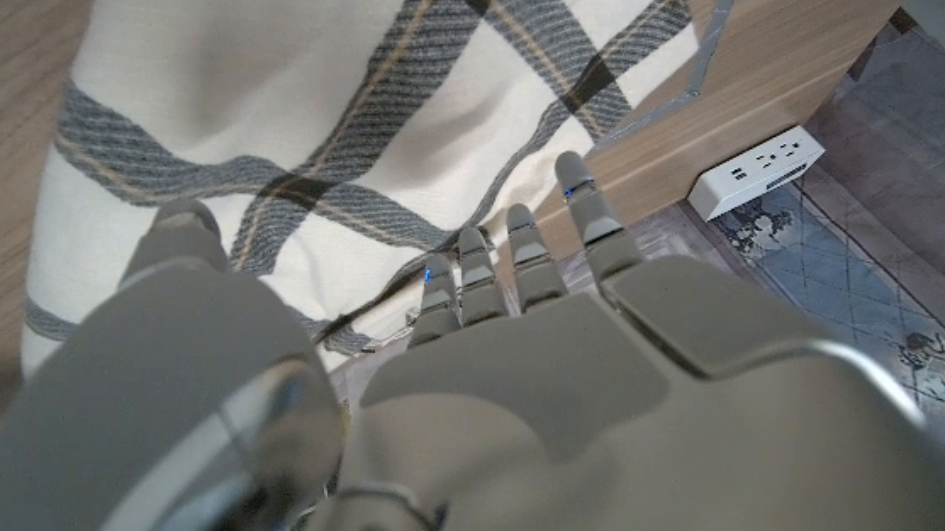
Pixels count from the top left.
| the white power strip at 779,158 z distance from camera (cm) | 49.8 |
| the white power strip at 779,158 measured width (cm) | 5.6 |
